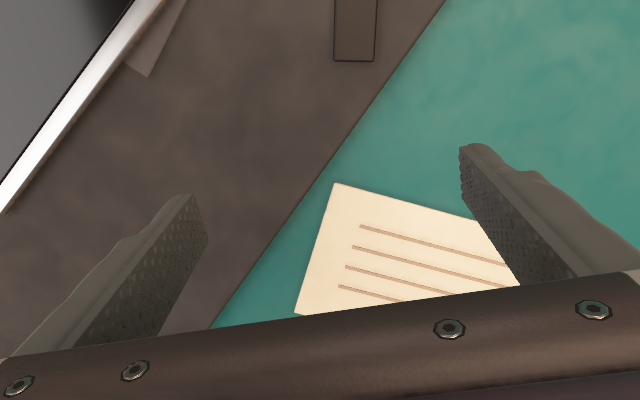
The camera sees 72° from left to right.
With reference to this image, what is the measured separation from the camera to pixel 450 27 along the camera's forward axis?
300 millimetres

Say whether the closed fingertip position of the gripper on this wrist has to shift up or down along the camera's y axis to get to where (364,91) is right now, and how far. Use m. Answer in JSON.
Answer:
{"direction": "up", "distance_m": 0.075}

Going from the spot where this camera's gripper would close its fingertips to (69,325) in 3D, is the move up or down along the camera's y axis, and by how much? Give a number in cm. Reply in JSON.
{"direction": "down", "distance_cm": 3.2}

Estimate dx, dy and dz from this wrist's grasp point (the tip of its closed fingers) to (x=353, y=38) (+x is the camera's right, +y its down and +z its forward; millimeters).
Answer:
(19, -105, 106)

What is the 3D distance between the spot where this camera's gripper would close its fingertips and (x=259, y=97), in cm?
15.3

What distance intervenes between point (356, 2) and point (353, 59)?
0.035 metres

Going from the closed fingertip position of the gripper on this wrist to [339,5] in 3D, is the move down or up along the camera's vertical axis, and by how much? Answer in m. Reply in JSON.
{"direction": "up", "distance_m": 0.124}

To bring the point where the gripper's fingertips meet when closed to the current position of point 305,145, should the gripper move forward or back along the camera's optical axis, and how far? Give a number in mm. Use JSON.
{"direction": "forward", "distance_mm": 140}

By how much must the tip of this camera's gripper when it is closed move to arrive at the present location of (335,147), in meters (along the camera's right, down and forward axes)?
(0.008, -0.037, 0.140)

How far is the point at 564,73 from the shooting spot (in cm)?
30.8

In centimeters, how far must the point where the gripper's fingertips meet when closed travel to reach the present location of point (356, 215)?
17.1

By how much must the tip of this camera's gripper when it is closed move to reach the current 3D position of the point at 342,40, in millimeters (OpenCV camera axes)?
(12, -104, 107)

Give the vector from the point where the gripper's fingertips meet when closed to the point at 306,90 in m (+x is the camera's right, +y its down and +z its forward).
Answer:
(-0.012, -0.076, 0.124)

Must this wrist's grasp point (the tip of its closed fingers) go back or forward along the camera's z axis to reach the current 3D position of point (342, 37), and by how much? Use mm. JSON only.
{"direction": "forward", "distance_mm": 106}

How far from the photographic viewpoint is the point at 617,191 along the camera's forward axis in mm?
341

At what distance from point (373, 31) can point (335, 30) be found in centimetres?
2.5

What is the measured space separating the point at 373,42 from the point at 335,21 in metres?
0.028

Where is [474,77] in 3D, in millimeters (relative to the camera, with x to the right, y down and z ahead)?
(109, -87, 312)

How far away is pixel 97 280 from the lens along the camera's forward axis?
127mm

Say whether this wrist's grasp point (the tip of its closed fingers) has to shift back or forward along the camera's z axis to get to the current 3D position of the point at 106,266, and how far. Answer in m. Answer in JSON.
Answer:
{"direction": "back", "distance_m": 0.051}
